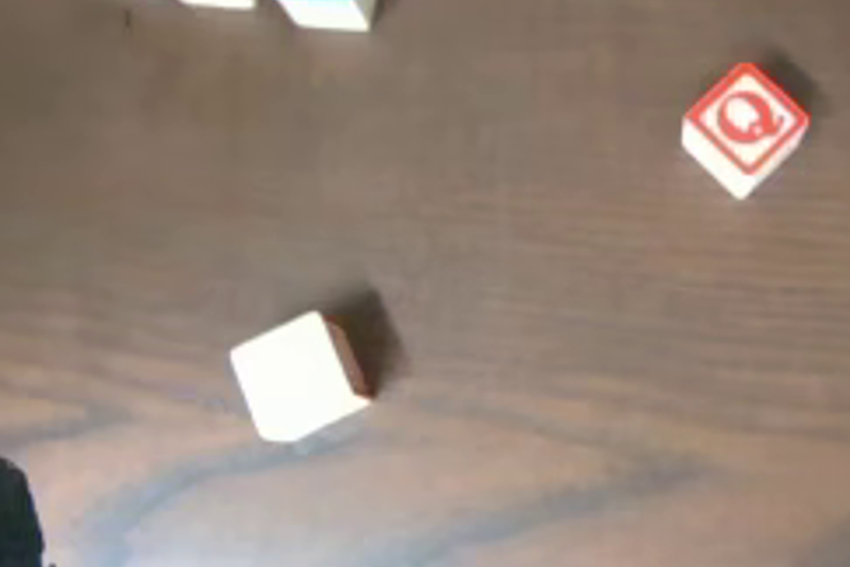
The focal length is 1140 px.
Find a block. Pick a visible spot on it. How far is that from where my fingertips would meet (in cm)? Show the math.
Where the fingertips would meet: at (574, 545), depth ≈ 9.5 cm
Block: at (746, 120), depth ≈ 37.3 cm
Forward = object depth - fingertip depth = 37.3 - 9.5 = 27.8 cm
Right of the fingertips ≈ 5.6 cm
Down from the fingertips ≈ -3.7 cm
Distance = √(forward² + right² + down²) = √(27.8² + 5.6² + (-3.7)²) = 28.6 cm
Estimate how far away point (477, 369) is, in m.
0.384
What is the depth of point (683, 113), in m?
0.406
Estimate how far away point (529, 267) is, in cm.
39.3
